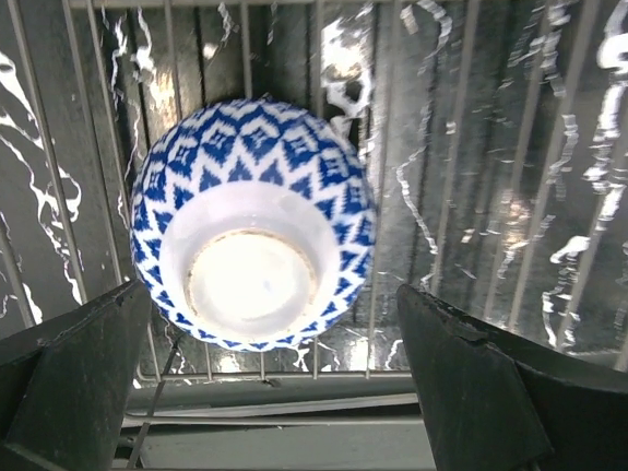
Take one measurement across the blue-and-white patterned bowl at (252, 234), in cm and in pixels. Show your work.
Real size ≈ 9.6 cm
Opposite edges: (131, 225), (374, 225)
Apparent size = 374 − 131 = 243 px
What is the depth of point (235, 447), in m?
0.30
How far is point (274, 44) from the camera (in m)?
0.19
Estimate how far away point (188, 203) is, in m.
0.15
